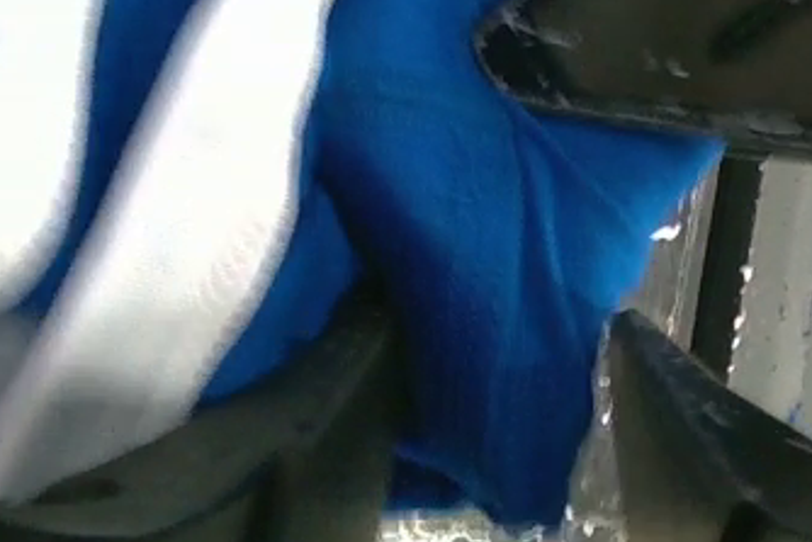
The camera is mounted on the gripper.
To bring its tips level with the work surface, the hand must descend 2.1 centimeters.
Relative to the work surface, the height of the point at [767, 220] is 0.0 centimeters.
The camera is 10.8 centimeters above the work surface.
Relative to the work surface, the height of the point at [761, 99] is 6.4 centimeters.
